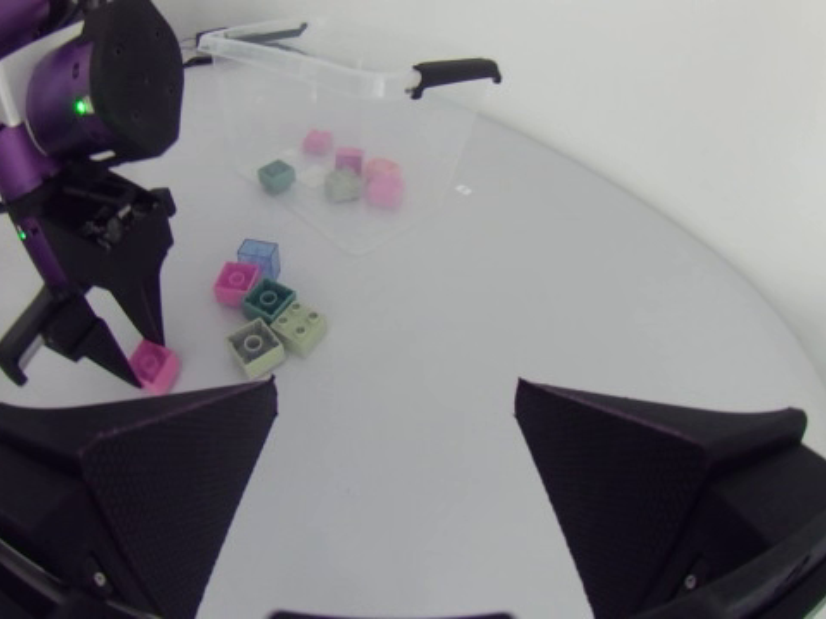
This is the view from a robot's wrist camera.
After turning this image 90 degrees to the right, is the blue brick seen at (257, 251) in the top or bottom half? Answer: top
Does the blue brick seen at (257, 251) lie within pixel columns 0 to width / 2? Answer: yes
